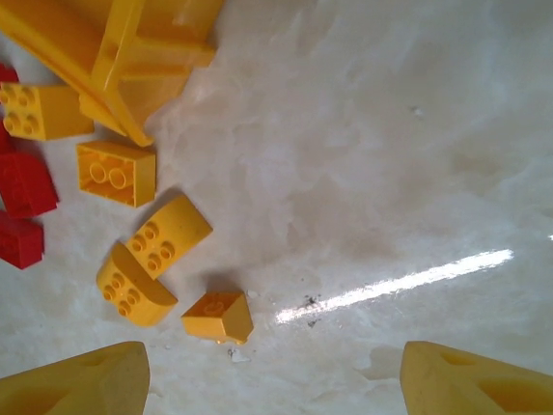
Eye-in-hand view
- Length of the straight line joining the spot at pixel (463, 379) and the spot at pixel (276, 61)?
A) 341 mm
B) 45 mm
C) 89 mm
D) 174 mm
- D)
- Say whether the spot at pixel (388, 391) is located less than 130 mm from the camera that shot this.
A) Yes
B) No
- B)
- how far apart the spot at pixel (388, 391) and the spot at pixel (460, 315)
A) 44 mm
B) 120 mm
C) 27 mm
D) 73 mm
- D)
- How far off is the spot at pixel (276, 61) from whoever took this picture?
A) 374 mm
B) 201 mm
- B)
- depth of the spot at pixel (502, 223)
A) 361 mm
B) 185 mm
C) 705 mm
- B)
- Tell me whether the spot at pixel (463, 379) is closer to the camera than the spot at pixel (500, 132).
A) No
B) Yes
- B)
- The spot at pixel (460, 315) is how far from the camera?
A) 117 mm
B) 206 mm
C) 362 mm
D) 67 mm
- B)
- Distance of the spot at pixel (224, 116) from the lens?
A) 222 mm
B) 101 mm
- A)
